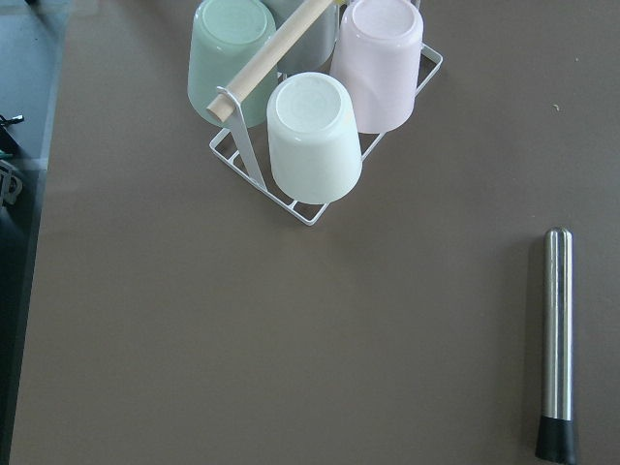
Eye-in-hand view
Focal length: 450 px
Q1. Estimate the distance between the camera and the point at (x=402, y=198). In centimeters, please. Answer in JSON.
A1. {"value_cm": 45.2}

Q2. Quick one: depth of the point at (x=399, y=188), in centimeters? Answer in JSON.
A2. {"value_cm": 45.4}

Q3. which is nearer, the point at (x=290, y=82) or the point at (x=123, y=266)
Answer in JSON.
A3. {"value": "point at (x=290, y=82)"}

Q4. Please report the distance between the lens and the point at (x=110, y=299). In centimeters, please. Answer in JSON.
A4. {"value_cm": 43.2}

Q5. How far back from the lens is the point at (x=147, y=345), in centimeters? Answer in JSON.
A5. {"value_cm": 42.2}

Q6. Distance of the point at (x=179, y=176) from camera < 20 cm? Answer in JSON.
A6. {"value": false}

